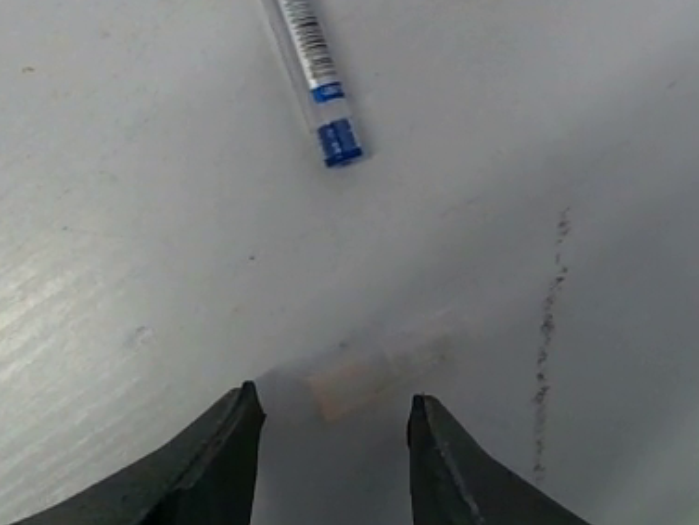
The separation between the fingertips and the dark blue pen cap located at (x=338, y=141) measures 5 cm.
